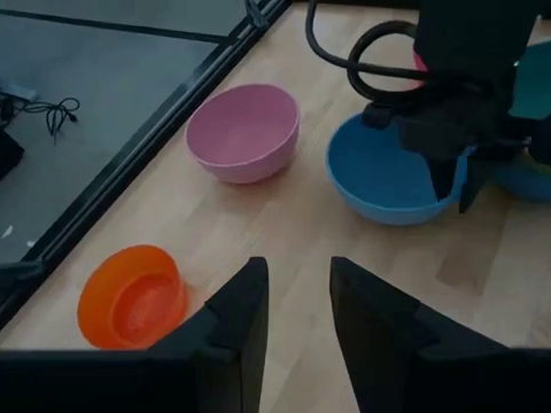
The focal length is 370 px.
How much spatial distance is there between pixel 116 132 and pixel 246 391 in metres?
2.049

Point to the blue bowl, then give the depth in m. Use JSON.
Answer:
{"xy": [386, 172], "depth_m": 0.441}

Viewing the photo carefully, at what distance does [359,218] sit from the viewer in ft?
1.436

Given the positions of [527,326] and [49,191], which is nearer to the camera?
[527,326]

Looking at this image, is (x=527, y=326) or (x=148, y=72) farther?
(x=148, y=72)

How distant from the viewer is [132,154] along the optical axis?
0.571 meters

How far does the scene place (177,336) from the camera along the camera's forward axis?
6.2cm

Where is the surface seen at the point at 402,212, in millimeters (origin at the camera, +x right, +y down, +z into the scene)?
(117, 6, 347)

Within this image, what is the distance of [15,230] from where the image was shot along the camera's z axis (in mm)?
1660

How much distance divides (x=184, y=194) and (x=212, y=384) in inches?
19.45

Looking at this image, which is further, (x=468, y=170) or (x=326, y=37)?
(x=326, y=37)

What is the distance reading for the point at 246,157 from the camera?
20.27 inches

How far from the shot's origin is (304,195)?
0.474 m

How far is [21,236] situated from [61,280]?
4.684 feet

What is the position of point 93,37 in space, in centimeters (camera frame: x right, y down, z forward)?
(-127.6, -118.6, 256.7)

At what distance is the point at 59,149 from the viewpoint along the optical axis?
1.922 m

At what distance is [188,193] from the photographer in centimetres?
51.9

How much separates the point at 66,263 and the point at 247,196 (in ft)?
0.865
